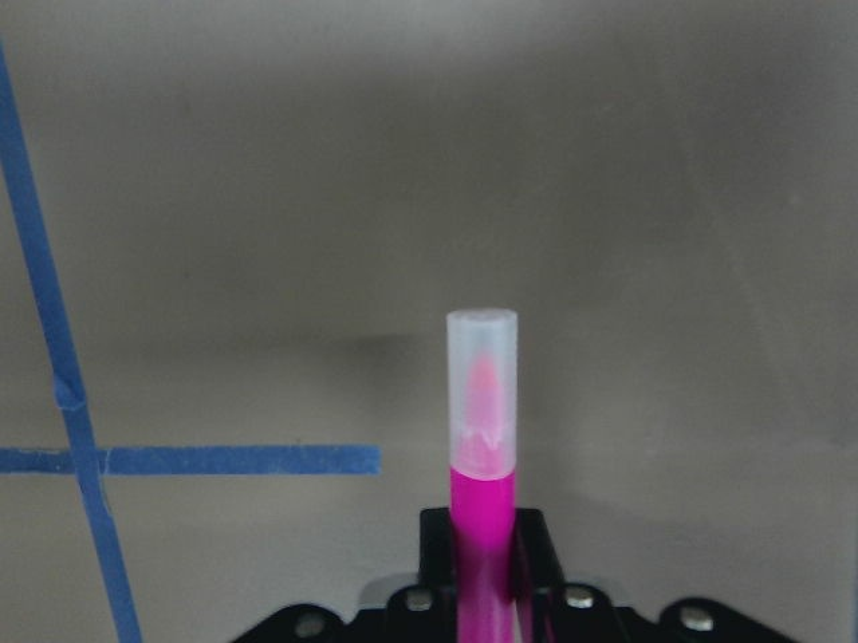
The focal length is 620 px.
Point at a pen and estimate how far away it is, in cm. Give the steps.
Location: (480, 335)
Endpoints: (451, 476), (514, 476)
Size in the image = 514 − 451 = 63 px
Real size ≈ 1.5 cm
Depth = focal length × real size / size in the image = 620 × 1.5 / 63 = 14.8 cm
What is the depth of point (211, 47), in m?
0.171
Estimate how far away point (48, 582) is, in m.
0.226
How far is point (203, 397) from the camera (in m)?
0.197
